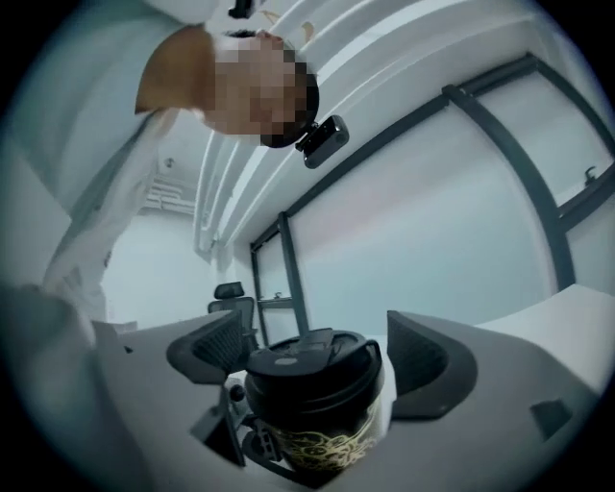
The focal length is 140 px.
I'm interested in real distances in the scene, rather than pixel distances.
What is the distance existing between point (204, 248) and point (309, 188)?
2229mm

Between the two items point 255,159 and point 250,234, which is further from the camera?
point 250,234

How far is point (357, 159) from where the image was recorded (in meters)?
0.90

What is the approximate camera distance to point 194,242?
6.781 feet

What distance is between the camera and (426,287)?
0.59 meters

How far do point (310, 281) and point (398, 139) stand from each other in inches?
47.70

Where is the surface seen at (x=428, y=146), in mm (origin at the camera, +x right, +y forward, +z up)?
(657, 583, 531)

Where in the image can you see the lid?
(309,365)

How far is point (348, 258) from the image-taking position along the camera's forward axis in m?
0.95

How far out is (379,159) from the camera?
809mm

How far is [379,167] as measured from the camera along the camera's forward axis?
81.2cm

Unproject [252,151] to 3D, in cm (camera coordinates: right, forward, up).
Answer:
(-42.0, 93.4, 67.4)

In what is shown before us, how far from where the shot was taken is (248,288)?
1867 mm

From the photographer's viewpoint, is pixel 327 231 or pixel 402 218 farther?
pixel 327 231

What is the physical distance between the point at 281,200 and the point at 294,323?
3.877ft

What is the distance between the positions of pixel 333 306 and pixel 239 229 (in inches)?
54.48

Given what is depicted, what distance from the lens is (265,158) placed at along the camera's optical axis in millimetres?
1051

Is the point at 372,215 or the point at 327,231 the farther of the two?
the point at 327,231
